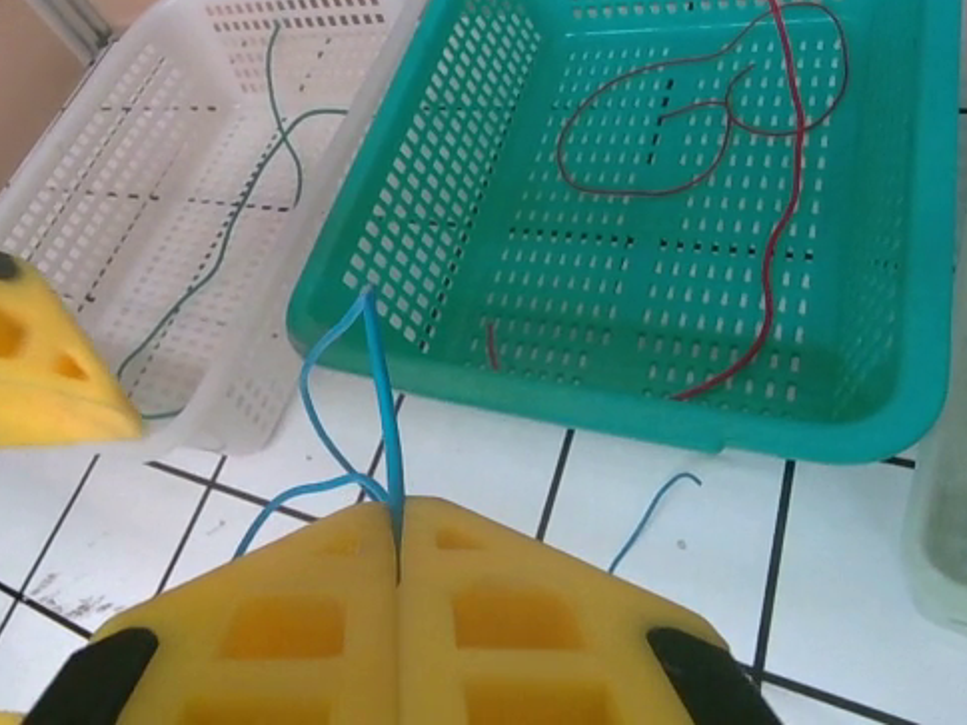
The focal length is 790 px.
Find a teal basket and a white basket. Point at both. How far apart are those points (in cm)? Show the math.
Teal basket: pixel (614, 300), depth ≈ 42.7 cm
White basket: pixel (116, 206), depth ≈ 61.1 cm
Gap in the image plane ≈ 33.7 cm
Depth gap = 61.1 - 42.7 = 18.4 cm
Distance = √(gap in the image plane² + depth gap²) = √(33.7² + 18.4²) = 38.4 cm
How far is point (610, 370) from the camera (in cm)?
40.6
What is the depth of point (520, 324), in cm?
44.3
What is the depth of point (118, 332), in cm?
57.5
